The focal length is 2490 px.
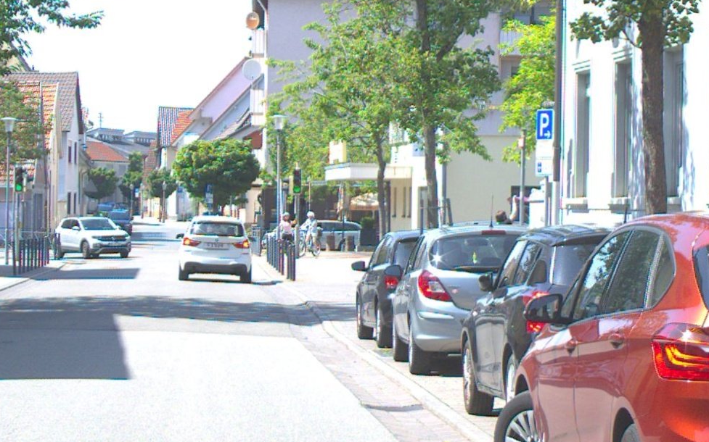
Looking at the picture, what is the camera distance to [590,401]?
39.3ft

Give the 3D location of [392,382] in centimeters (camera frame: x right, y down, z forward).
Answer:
(36, 152, 2358)

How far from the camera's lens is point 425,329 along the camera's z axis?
2541 cm

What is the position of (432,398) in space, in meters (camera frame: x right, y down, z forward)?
(0.66, 1.51, 21.27)

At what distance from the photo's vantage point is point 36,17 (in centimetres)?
4445

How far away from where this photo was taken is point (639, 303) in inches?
441

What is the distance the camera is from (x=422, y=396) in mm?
21479

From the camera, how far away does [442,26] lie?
2908 cm

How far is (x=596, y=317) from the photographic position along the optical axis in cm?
1241

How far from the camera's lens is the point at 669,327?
10185 mm

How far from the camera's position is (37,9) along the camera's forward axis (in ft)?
140
